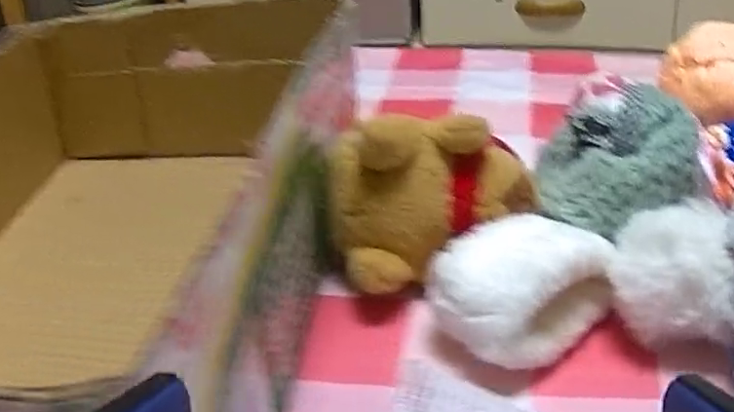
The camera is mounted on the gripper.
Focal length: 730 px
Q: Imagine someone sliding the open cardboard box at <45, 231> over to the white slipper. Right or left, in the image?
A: right
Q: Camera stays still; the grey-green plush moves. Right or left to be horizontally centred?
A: left
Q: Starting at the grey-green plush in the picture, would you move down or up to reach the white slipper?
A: down
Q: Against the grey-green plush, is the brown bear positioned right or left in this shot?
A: left
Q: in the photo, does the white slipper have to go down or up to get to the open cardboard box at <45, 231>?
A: up
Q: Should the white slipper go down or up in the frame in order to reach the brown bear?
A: up
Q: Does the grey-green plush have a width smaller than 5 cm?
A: No.
